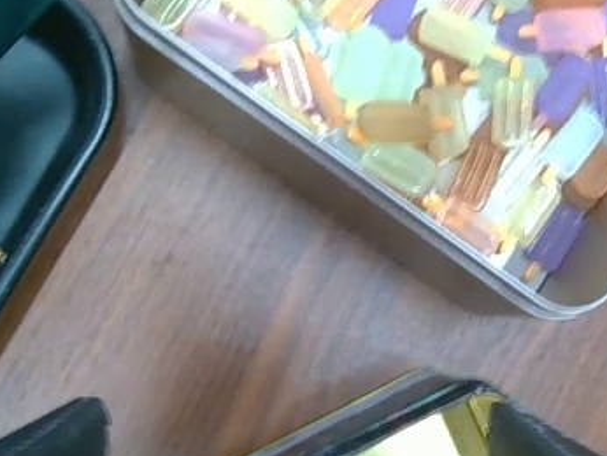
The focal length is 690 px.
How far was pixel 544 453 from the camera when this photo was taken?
10.6cm

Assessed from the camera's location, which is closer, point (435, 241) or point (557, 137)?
point (435, 241)

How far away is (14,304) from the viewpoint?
24.1 centimetres

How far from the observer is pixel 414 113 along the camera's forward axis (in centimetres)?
25.8

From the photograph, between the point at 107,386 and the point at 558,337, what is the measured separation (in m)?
0.174

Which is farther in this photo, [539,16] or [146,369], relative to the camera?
[539,16]

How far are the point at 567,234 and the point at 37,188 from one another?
0.197m

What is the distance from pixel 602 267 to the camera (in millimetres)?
233

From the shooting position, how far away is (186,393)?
245mm

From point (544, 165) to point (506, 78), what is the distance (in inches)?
1.45

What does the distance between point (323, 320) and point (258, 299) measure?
0.025m

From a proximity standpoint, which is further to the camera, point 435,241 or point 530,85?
point 530,85

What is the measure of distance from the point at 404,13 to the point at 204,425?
0.555 feet

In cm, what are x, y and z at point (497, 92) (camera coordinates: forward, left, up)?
(26.6, -7.5, 5.2)

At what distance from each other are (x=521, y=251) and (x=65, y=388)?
6.93 inches

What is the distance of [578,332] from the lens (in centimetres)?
26.8

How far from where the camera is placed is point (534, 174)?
0.265 m

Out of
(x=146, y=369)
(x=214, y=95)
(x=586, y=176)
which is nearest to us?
(x=214, y=95)

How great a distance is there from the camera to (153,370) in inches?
9.62

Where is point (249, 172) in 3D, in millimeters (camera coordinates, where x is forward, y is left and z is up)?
(257, 19, 20)

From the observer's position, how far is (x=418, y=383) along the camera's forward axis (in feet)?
0.792

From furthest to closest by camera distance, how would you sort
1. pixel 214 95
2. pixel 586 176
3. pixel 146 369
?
1. pixel 586 176
2. pixel 146 369
3. pixel 214 95

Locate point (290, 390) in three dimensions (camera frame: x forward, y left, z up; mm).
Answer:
(250, 5, -60)
